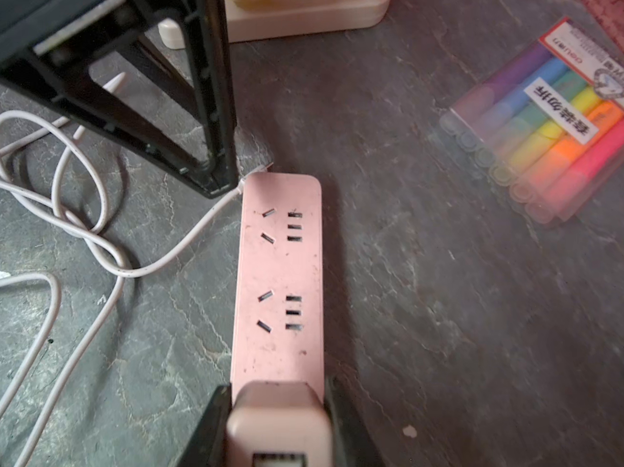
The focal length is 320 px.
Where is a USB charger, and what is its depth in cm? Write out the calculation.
Pixel: (280, 440)
Endpoints: (225, 449), (332, 449)
Apparent size = 332 - 225 = 107 px
True size: about 2.4 cm
Depth = focal length * true size / apparent size = 320 * 2.4 / 107 = 7.2 cm
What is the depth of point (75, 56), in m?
0.092
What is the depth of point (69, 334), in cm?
17.9
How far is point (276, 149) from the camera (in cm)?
21.9
